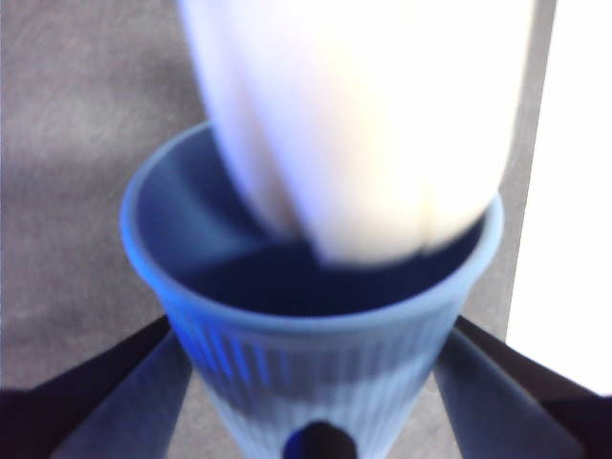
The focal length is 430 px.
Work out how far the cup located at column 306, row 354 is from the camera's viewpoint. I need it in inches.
It's 2.7 inches away.
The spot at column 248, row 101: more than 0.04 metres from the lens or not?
Yes
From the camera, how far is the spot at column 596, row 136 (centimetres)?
60.1 centimetres, roughly.
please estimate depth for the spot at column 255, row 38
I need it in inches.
It's roughly 3.5 inches from the lens.
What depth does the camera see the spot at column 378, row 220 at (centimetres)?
10.8 centimetres or so.
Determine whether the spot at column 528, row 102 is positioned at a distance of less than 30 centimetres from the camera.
No
